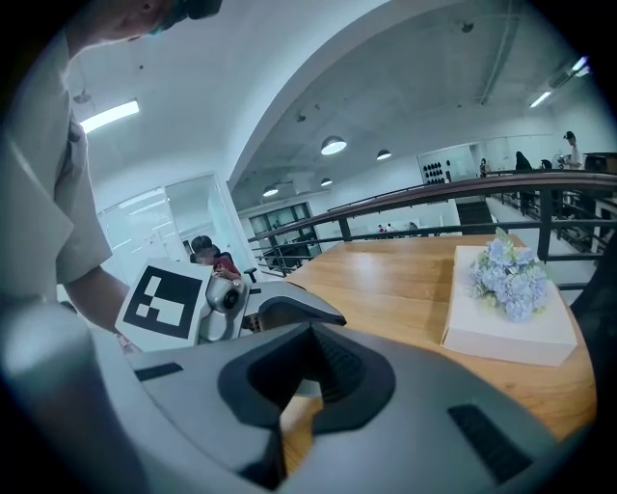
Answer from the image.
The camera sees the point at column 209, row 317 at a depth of 4.1 in.
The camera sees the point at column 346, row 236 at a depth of 44.0 in.
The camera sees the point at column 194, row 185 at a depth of 86.6 in.
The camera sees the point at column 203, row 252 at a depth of 46.5 in.
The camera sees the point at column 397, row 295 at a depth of 13.7 in.
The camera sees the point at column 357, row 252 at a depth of 29.3 in.
